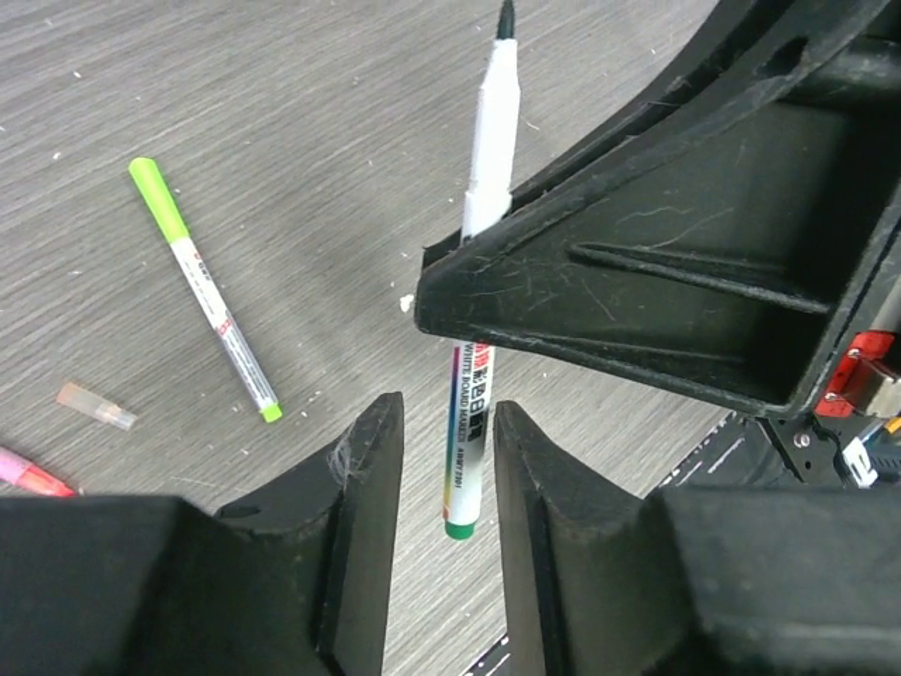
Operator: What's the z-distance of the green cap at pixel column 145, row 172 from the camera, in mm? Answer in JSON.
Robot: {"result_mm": 261}
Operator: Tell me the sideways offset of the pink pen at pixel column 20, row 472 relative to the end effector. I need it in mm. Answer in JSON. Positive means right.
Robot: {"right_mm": -187}
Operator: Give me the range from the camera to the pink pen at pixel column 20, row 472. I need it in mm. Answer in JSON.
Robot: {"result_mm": 240}
